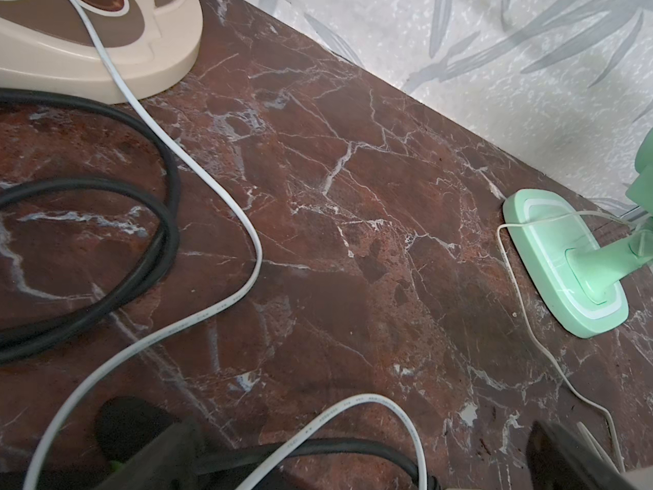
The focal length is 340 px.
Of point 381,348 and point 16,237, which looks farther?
point 381,348

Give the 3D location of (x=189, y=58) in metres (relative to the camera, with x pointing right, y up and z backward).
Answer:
(-0.104, 0.134, -0.279)

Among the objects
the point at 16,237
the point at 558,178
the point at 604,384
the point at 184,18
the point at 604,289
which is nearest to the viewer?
the point at 16,237

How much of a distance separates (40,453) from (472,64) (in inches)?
21.03

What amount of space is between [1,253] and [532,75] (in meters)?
0.575

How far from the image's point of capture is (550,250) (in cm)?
39.8

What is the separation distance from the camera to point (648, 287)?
554 mm

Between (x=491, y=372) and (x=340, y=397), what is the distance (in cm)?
15.3

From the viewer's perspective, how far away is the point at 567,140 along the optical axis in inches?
21.57

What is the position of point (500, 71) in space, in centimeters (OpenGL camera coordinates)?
(24.5, 22.7, -45.9)

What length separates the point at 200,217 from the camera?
23.6cm

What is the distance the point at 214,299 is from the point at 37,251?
8.5cm

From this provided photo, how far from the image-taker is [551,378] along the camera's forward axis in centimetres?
32.1

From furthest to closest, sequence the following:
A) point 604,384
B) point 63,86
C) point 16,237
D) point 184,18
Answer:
point 604,384
point 184,18
point 63,86
point 16,237

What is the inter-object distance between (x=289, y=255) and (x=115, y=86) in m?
0.149

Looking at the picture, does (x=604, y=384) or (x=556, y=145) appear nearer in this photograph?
(x=604, y=384)

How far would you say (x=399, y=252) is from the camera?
1.003ft

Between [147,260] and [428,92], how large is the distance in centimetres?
43.5

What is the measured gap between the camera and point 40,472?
141mm

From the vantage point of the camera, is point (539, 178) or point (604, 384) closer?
point (604, 384)

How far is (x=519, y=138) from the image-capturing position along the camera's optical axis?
544 mm

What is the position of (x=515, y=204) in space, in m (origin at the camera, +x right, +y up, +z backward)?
(0.240, 0.048, -0.412)

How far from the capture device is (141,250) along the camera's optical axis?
211 millimetres
